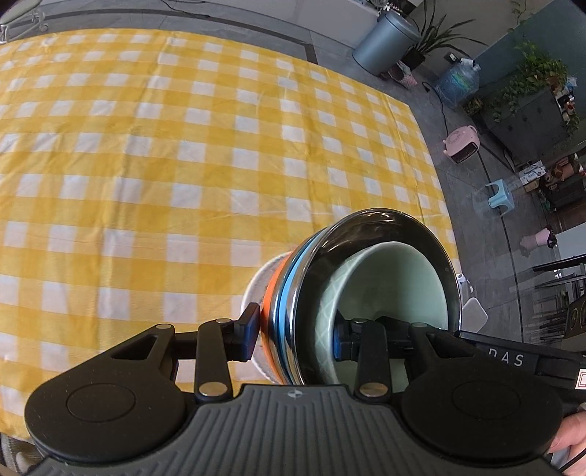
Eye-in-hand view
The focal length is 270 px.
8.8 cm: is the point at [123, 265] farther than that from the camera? yes
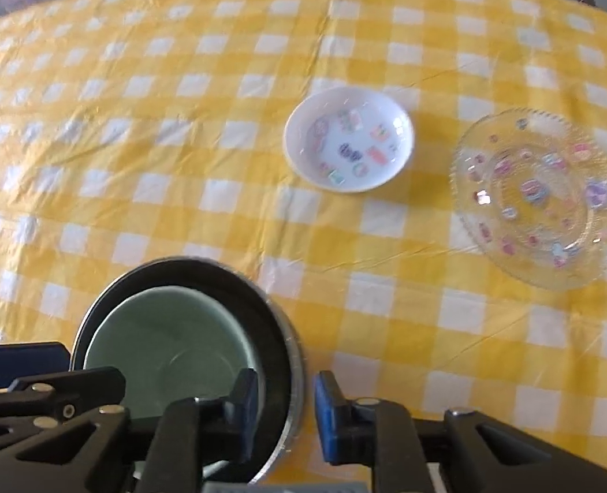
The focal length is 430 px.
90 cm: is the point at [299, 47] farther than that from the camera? no
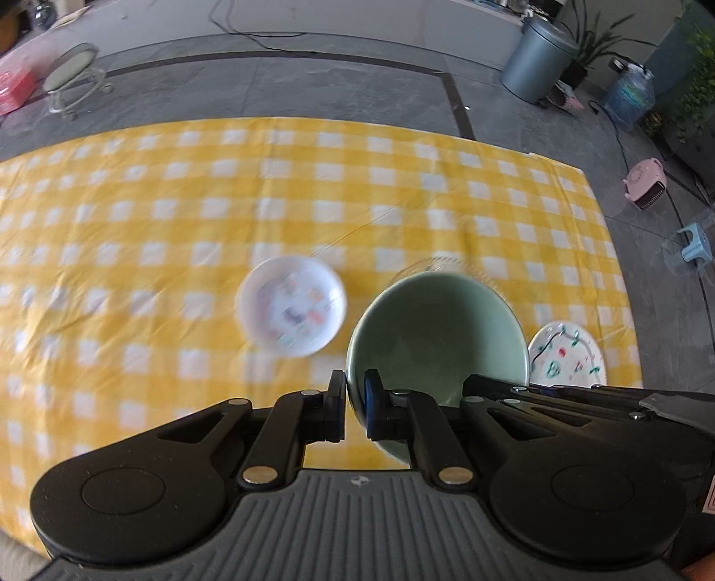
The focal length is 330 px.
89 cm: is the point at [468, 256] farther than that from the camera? no
